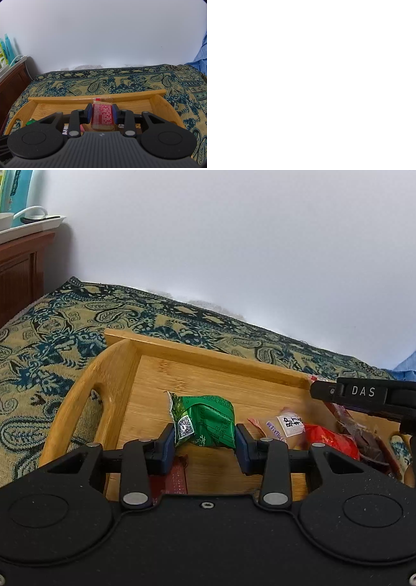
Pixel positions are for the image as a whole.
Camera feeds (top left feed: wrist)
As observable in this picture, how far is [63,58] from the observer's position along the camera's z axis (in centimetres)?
43.0

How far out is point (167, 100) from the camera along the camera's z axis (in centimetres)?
19.5

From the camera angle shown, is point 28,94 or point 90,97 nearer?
point 90,97

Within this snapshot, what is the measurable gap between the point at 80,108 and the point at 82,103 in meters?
0.013

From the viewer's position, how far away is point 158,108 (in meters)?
0.163

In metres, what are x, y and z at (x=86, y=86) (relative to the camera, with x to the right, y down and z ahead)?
(-0.049, 0.011, 0.291)

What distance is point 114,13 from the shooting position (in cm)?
29.6

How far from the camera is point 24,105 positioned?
20.0 centimetres

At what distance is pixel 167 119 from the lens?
0.132 meters

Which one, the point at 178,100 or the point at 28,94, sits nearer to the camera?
the point at 178,100

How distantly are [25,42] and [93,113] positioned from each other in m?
0.556

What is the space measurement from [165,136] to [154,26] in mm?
403

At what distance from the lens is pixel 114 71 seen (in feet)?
1.162

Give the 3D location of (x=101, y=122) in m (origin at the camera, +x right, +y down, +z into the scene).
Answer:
(-0.001, 0.055, 0.123)

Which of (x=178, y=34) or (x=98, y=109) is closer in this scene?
(x=98, y=109)

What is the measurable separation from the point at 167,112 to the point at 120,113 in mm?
110

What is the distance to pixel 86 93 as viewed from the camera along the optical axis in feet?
0.864
